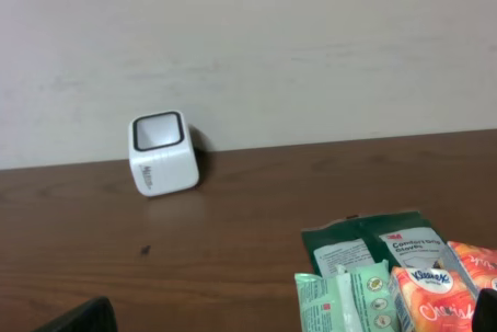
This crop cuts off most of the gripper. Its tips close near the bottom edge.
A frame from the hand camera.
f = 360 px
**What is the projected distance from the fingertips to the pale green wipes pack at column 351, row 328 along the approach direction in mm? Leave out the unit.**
121

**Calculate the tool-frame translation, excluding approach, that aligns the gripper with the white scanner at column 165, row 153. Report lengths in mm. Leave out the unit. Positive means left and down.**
[169, 78]

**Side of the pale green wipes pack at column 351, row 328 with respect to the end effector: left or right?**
right

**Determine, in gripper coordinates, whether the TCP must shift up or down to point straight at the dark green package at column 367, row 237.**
down

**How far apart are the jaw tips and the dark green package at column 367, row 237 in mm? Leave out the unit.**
287

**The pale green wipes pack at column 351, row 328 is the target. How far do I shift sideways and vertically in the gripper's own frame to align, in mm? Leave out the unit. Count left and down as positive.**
[-45, 122]

